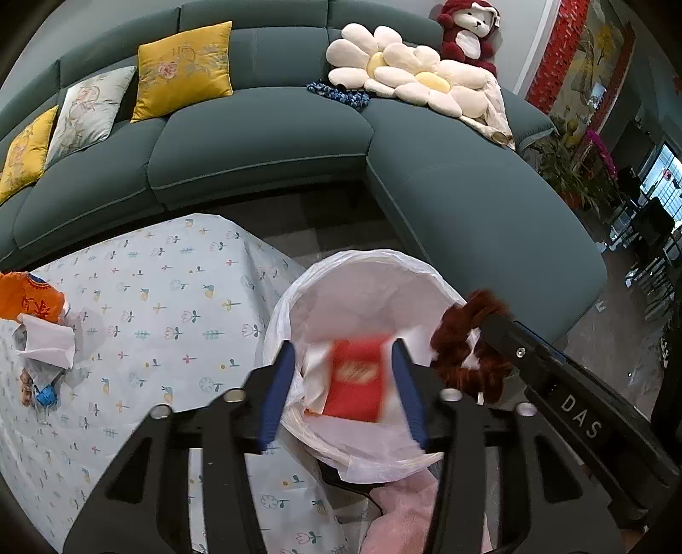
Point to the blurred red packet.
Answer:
[356,390]

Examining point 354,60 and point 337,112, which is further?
point 354,60

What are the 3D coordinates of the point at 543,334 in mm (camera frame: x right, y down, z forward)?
(419, 120, 421)

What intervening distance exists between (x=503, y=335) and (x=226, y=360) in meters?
0.25

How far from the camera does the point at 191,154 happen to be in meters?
0.58

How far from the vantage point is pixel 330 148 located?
721 millimetres

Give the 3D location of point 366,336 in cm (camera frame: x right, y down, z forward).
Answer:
(4.2, 10.2, 43.9)

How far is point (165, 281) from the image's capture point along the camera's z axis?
0.29 metres

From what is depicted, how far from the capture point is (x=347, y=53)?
851mm

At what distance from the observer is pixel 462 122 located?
2.795 ft

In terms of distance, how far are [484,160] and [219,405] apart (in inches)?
34.43

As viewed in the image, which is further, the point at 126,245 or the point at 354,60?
the point at 354,60

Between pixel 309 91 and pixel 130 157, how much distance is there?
67.9cm

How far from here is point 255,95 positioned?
2.465 feet

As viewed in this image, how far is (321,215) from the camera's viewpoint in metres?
1.02

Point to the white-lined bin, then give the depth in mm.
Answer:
(362, 277), 342 mm

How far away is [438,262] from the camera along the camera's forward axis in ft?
1.77

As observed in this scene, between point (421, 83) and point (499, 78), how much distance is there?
2.316ft

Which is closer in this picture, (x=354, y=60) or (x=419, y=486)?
(x=419, y=486)
